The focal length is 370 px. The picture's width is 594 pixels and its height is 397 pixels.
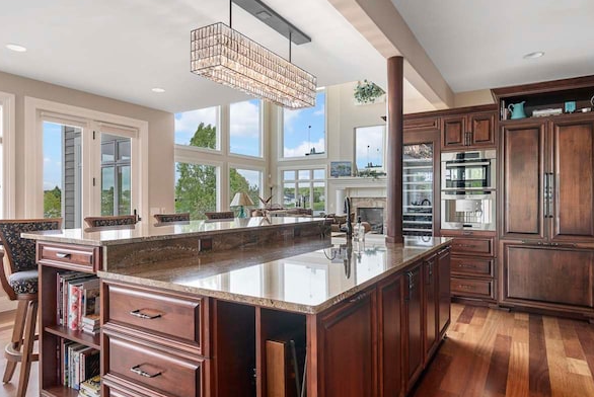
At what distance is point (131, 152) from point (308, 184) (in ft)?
20.4

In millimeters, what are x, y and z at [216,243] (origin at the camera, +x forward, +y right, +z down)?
(2380, -518, 290)

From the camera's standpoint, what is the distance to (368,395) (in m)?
1.61

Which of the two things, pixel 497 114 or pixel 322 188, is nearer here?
pixel 497 114

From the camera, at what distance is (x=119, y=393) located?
65.3 inches

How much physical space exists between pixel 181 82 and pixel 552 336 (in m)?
4.75

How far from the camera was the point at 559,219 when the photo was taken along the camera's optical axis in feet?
12.8

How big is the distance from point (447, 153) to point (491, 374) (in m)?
2.65

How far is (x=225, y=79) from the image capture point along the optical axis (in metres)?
3.11

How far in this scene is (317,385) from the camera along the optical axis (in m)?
1.22

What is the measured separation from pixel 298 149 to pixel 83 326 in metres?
9.55

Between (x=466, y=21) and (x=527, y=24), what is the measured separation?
511 millimetres

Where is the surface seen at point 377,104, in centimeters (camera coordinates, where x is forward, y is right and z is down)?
(996, 215, -250)

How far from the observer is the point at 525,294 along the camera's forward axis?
405cm

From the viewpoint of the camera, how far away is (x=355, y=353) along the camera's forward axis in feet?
4.87

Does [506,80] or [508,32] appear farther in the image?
[506,80]

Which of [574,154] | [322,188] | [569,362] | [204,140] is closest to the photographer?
[569,362]

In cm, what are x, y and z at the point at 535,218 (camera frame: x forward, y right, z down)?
(401, 257, 21)

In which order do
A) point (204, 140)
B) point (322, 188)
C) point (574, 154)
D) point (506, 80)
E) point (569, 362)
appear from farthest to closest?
1. point (322, 188)
2. point (204, 140)
3. point (506, 80)
4. point (574, 154)
5. point (569, 362)

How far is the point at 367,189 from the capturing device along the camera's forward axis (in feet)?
32.7

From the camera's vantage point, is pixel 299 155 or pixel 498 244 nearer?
pixel 498 244

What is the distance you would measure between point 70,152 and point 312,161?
22.8 feet

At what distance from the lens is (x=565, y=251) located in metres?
3.87
